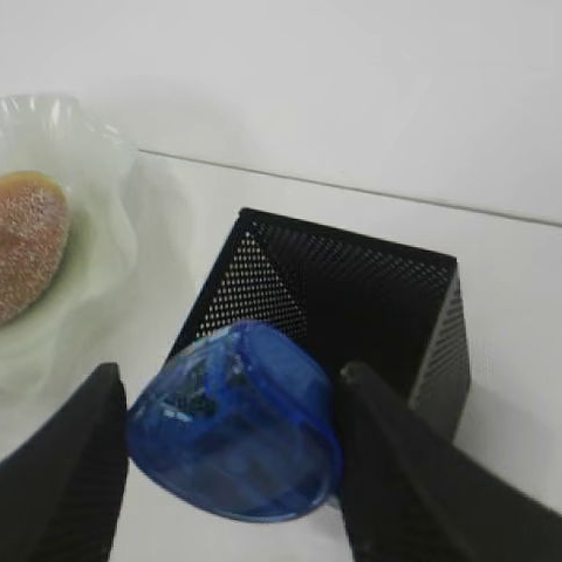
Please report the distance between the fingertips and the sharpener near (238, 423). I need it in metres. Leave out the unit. 0.018
